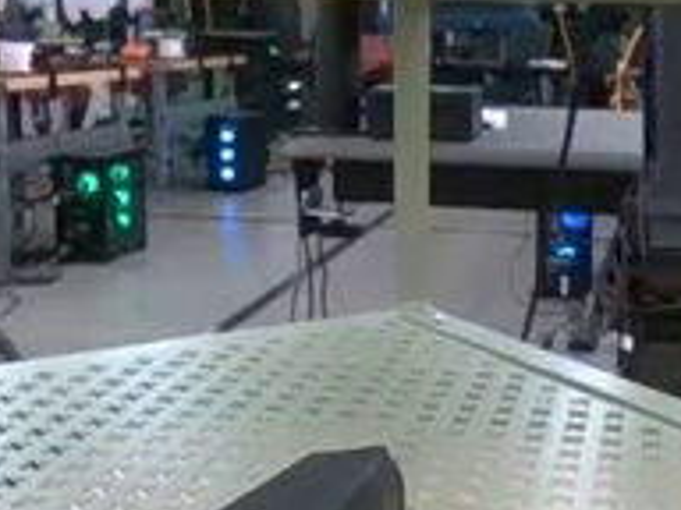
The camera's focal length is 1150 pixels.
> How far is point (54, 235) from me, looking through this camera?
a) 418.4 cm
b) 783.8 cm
a)
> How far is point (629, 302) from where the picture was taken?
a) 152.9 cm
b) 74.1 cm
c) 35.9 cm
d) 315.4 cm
b)
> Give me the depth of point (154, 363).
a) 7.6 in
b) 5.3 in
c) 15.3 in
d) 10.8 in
c)
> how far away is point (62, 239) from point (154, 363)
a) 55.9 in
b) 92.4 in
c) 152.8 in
c)
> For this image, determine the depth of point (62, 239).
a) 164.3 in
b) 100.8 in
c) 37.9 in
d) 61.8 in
a)
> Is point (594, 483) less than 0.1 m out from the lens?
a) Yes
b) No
b)
